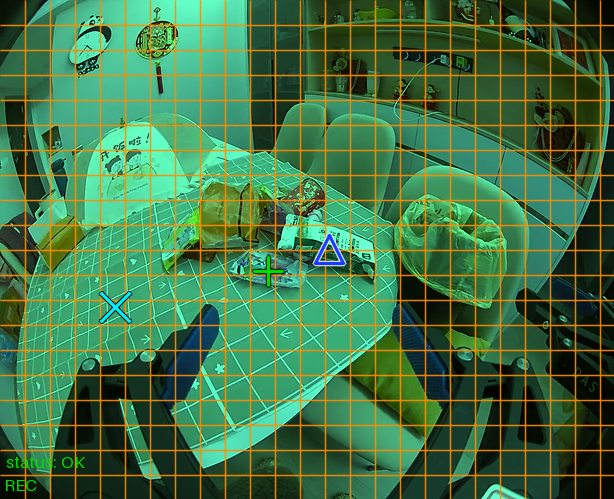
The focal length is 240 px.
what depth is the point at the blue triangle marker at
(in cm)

35.4 centimeters.

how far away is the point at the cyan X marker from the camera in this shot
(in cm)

30.0 centimeters.

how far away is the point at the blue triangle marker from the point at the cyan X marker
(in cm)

38.4 centimeters.

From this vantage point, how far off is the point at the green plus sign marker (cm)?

36.9 centimeters.

